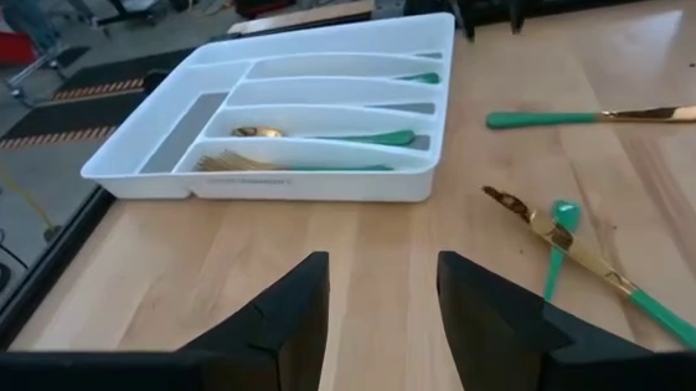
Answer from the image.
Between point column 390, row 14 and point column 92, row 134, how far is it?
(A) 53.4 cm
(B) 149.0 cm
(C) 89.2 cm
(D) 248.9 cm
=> D
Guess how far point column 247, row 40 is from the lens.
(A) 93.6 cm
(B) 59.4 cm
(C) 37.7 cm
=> B
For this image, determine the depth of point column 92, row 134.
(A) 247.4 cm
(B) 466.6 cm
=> A
